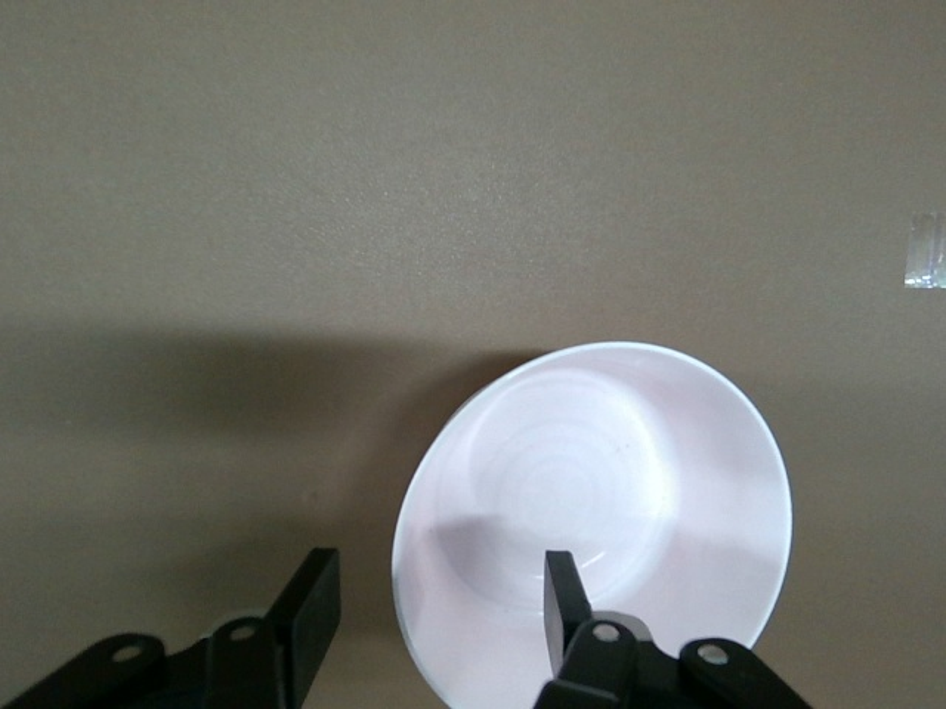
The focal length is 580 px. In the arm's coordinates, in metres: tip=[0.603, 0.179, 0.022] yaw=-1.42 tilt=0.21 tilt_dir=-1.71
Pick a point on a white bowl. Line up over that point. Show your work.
White bowl: pixel (618, 454)
Where the gripper would land: (433, 546)
Offset right in the image ~ 0.068 m
Offset up in the image ~ 0.021 m
Image right, in the arm's axes = (cos(yaw), sin(yaw)) = (cos(-1.42), sin(-1.42)) = (0.150, -0.989)
Image up, in the arm's axes = (-sin(yaw), cos(yaw)) = (0.989, 0.150)
Move = offset right * image right + offset up * image up = 0.068 * (0.150, -0.989) + 0.021 * (0.989, 0.150) = (0.031, -0.064) m
Target = tip + move = (0.603, 0.179) + (0.031, -0.064) = (0.634, 0.115) m
Distance to move = sqrt(0.031**2 + (-0.064)**2) = 0.071 m
Already lined up (within 0.02 m)? 0.071 >= 0.02, so no
